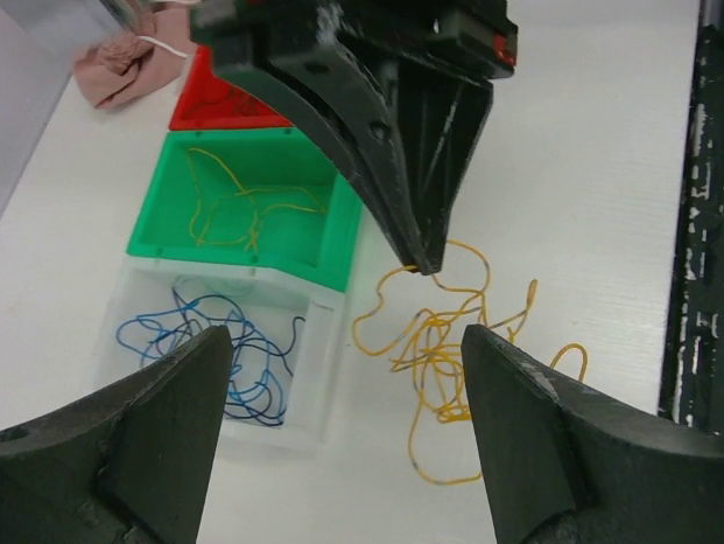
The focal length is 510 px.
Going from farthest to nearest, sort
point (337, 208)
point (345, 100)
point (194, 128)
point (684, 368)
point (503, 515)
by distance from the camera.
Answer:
point (194, 128)
point (337, 208)
point (684, 368)
point (345, 100)
point (503, 515)

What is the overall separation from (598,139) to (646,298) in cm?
13.7

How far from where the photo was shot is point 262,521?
38.5 cm

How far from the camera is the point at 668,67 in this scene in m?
0.42

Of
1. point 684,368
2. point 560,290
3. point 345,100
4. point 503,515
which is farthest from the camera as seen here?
point 560,290

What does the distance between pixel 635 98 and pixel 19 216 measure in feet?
2.16

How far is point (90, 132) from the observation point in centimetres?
59.9

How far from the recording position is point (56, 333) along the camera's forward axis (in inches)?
19.99

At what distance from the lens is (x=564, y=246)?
1.289ft

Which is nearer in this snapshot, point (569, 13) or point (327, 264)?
point (327, 264)

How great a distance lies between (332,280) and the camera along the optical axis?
0.40 meters

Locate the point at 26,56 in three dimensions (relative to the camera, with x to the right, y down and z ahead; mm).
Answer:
(-422, -270, 619)

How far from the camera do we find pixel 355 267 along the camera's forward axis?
43.7 cm

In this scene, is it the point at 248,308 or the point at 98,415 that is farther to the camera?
the point at 248,308

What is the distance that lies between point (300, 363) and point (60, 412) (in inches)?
11.43

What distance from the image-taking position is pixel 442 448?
367 mm

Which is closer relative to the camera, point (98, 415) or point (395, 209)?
point (98, 415)

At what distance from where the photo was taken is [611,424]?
78 mm

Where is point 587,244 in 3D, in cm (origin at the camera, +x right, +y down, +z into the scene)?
(17.2, -2.1, 38.8)

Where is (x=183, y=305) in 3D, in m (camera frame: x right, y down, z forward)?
(-0.161, 0.030, 0.450)

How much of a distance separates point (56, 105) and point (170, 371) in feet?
2.24

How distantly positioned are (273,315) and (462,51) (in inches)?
12.28

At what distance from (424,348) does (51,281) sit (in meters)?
0.41
